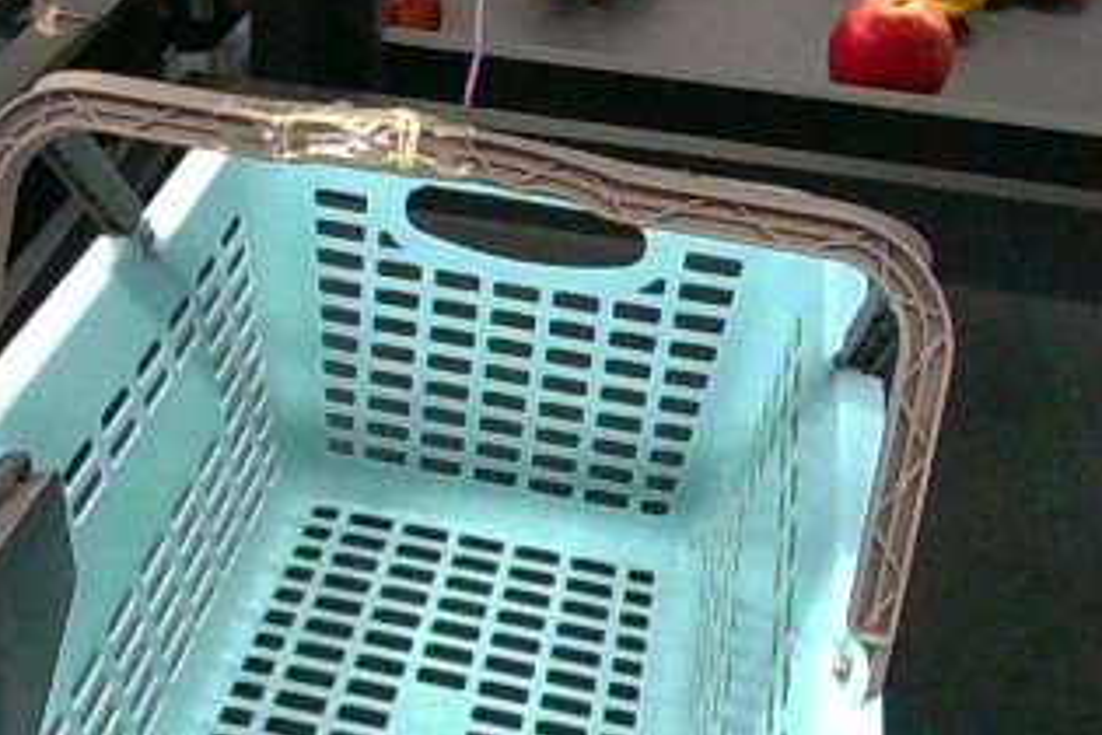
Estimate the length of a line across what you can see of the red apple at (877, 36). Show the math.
True size: about 9.0 cm
Opposite edges: (835, 31), (953, 46)
Size in the image = sqrt((953 - 835)^2 + (46 - 31)^2) = 119 px
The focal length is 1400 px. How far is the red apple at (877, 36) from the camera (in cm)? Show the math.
Distance from the camera = focal length * true size / size in the image = 1400 * 9.0 / 119 = 105.9 cm
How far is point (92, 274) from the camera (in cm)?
49.8
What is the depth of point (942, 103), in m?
0.975
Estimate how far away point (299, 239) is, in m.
0.640
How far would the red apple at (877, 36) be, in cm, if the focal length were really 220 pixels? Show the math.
Distance from the camera = focal length * true size / size in the image = 220 * 9.0 / 119 = 16.6 cm
